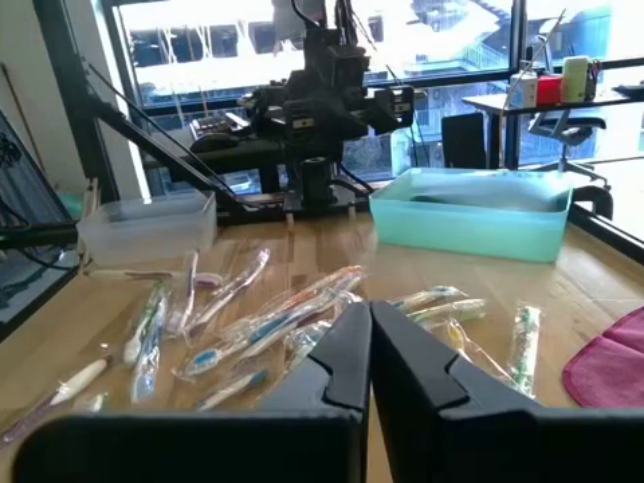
Prompt: Could you check which is nearer to the camera, the spot at pixel x=254, y=446 or the spot at pixel x=317, y=258?
Response: The spot at pixel x=254, y=446 sits closer.

Prompt: Looking at this photo, what's the depth of the spot at pixel x=432, y=108? Report lengths in mm.
Response: I'd estimate 3502 mm.

Prompt: Assess if the spot at pixel x=597, y=227 is at a larger distance from the camera than the spot at pixel x=582, y=75. (Y/N)
Response: N

Prompt: Would the spot at pixel x=181, y=38 be more than 8000 mm from the camera in this shot? (Y/N)
Response: N

Prompt: Based on this photo, what's the distance between the spot at pixel x=432, y=108 and the spot at pixel x=317, y=258? Report lengths in mm.
Response: roughly 3245 mm

Prompt: From where this photo was taken, how far away is the spot at pixel x=584, y=187? Report lengths in mm.
Response: Close to 631 mm.

